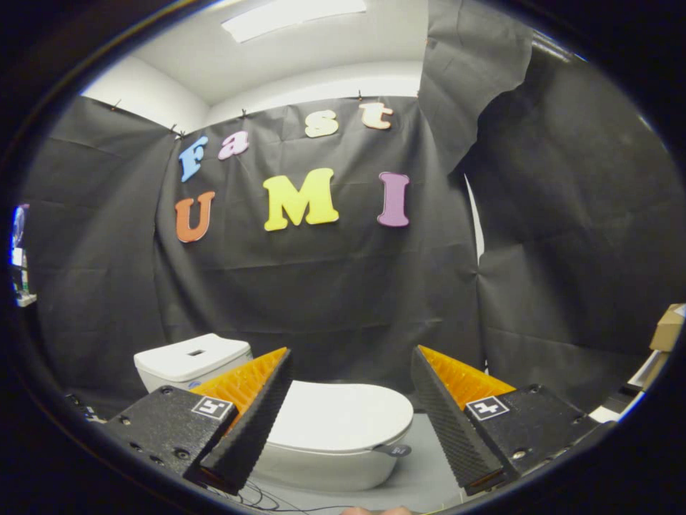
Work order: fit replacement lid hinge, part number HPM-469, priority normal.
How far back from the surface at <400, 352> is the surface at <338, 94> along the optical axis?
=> 15.6 centimetres.
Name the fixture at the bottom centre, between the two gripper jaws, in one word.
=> Toilet
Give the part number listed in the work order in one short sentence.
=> The part number is HPM-469.
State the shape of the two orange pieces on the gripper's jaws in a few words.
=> Triangular wedges
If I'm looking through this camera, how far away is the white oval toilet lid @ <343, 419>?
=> 40.3 centimetres.
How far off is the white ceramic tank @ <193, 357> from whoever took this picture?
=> 46.1 centimetres.
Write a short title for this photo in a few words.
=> Gripper Approaching a White Toilet
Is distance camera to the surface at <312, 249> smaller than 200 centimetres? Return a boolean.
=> True
